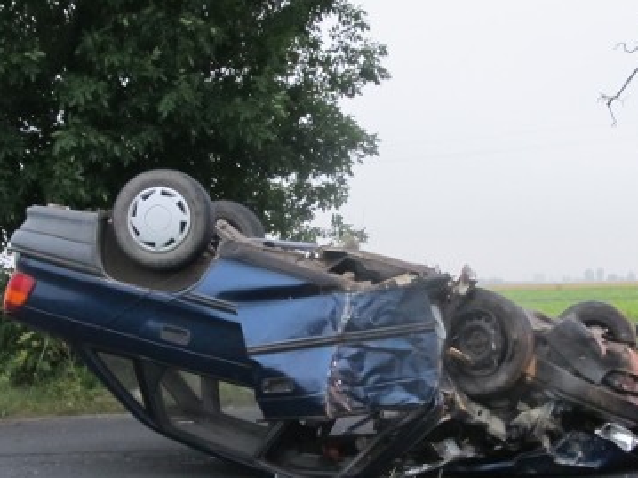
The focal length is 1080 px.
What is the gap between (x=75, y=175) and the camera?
10.1 meters

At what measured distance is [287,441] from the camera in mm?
6684

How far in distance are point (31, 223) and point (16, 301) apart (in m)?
0.50

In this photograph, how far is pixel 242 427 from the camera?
271 inches

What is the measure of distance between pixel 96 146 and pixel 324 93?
3.02 m

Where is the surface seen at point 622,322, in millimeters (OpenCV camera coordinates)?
(2036, 559, 7151)

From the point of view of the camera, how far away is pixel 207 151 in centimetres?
1121

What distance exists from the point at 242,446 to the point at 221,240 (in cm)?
133

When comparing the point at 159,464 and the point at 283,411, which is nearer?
the point at 283,411

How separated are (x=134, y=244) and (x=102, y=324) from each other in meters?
0.50

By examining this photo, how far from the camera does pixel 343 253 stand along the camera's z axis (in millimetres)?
6570

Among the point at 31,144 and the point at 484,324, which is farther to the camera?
the point at 31,144

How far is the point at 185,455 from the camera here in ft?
25.6

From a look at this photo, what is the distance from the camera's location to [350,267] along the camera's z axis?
6.60m

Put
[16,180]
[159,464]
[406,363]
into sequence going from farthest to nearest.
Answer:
[16,180] → [159,464] → [406,363]

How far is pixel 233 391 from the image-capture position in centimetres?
765

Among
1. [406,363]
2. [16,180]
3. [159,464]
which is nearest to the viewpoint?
[406,363]

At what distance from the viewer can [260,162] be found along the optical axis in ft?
37.8

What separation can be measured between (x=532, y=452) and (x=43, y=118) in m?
6.35

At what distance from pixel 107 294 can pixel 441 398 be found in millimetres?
2028

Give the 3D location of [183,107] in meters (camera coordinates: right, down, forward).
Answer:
(-1.27, -1.23, 10.22)

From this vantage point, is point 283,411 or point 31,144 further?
point 31,144

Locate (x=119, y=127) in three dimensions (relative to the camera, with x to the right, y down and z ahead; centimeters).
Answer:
(-191, -107, 1046)
